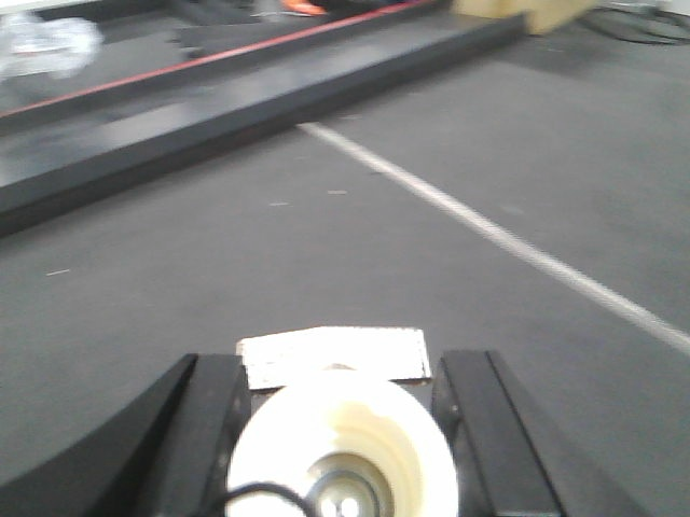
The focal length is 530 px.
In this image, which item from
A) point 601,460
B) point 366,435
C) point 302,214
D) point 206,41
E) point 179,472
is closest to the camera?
point 179,472

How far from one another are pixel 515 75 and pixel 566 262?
22.62 inches

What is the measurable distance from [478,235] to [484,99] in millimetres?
413

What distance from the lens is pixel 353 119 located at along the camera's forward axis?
1.06 m

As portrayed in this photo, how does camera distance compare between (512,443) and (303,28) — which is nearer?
(512,443)

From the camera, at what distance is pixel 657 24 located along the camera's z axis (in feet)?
4.46

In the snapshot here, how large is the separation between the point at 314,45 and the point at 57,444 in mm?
956

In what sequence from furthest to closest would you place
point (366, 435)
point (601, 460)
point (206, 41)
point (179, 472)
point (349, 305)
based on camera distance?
point (206, 41)
point (349, 305)
point (601, 460)
point (366, 435)
point (179, 472)

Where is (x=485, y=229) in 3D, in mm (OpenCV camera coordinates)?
(209, -6, 752)

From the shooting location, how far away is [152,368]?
0.58 m

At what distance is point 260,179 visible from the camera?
84.4 centimetres

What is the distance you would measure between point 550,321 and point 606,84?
679 millimetres

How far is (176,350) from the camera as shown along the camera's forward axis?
1.924 feet

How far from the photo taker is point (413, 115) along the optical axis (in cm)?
106.8

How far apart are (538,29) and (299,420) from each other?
1.36 meters

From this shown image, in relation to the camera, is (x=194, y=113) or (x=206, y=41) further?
(x=206, y=41)

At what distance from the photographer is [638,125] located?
3.125 ft

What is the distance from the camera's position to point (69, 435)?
0.52m

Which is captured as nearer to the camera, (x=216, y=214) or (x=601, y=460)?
(x=601, y=460)

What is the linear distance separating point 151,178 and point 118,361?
36.1cm

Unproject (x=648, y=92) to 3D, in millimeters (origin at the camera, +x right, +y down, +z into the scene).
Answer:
(600, -272, 1053)

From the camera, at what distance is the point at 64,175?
2.523ft

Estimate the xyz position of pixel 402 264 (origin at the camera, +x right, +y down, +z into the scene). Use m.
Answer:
(0.091, 0.039, 0.712)
